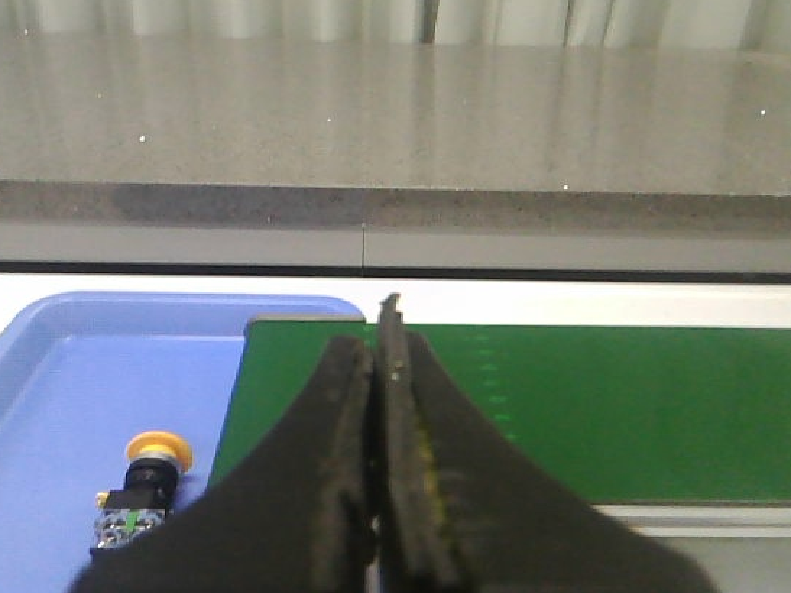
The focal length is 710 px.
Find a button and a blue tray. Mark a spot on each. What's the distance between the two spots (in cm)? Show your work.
Button: at (142, 483), depth: about 39.5 cm
Blue tray: at (39, 378), depth: about 51.8 cm
Offset in the image plane: about 11.8 cm
Depth offset = 51.8 - 39.5 = 12.3 cm
Straight-line distance = sqrt(offset in the image plane^2 + depth offset^2) = sqrt(11.8^2 + 12.3^2) = 17.0 cm
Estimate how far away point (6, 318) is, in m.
0.58
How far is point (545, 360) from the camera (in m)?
0.44
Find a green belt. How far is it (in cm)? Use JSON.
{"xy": [603, 392], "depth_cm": 41.7}
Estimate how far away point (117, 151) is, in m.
0.67
